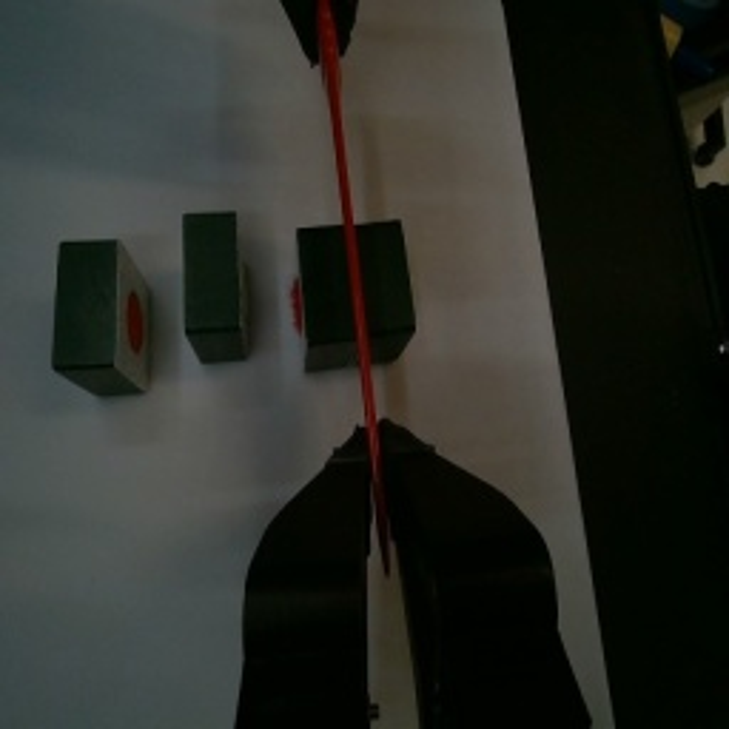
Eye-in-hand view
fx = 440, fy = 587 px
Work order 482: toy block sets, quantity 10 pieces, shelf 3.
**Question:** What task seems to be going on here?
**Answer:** The robot seems to be using a thin red tool to slice or separate a row of dark green blocks.

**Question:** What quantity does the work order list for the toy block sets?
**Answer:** The work order lists 10 pieces.

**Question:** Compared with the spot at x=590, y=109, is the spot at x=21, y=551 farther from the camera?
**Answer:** Nope.

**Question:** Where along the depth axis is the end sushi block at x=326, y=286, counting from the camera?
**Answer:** 152 millimeters.

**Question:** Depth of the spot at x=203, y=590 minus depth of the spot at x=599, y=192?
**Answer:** -54 millimeters.

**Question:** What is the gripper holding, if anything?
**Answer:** A thin red object

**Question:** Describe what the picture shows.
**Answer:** A dim view looks down on a white surface with dark green blocks, some with a red spot on a pale side, beneath a thin red object and black gripper jaws.

